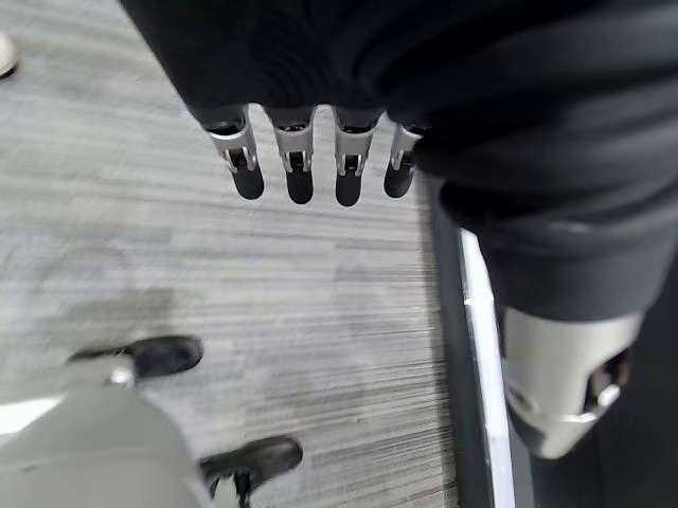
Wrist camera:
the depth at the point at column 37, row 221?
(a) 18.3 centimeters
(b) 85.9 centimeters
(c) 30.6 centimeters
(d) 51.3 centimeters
(d) 51.3 centimeters
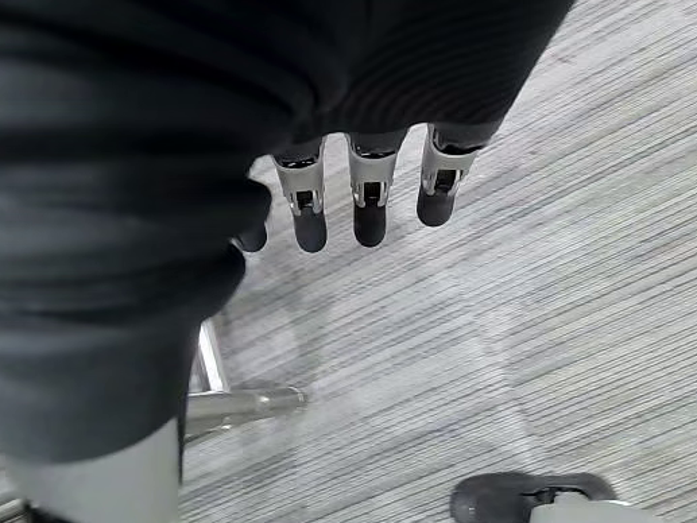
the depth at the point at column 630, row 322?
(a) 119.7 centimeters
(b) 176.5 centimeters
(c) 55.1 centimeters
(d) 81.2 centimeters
(c) 55.1 centimeters
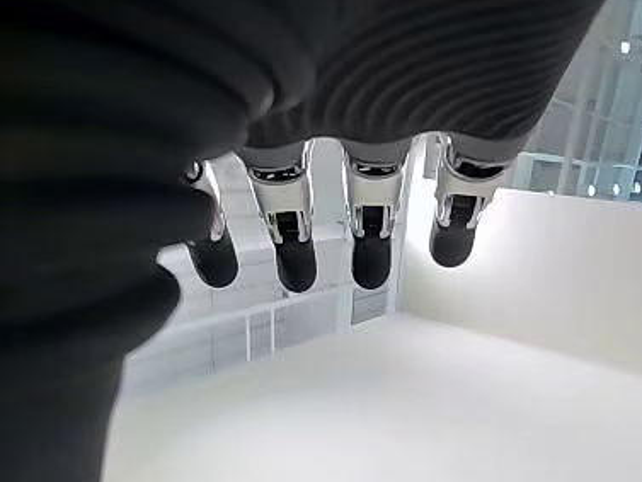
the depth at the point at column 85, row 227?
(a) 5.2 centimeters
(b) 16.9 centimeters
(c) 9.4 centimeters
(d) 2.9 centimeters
(a) 5.2 centimeters
